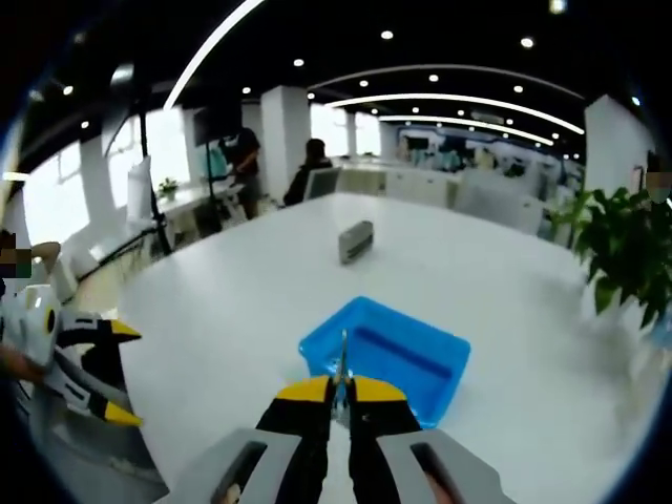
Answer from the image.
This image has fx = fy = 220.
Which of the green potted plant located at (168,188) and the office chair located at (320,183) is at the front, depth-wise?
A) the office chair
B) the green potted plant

A

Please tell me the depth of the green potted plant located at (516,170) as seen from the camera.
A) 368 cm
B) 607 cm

A

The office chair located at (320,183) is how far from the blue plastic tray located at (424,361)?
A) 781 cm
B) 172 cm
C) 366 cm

B

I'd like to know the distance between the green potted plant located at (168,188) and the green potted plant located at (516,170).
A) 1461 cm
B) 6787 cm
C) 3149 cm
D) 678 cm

D

